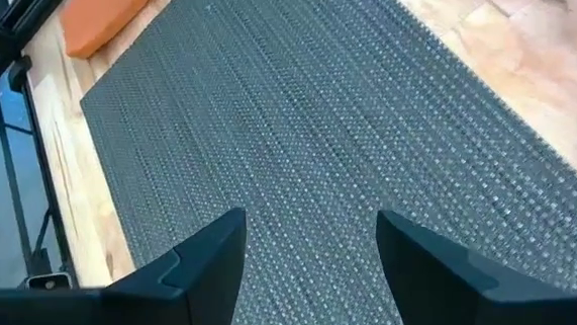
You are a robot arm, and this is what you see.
Need depth of the placemat near (293, 136) from the camera. [meters] A rough figure will do. Roughly 0.29 meters.
Pick the nearer of the spot at (210, 287) and the spot at (400, 88). The spot at (210, 287).
Looking at this photo, what's the depth of the spot at (448, 178), in meters? A rough figure will do. Roughly 0.23 meters.
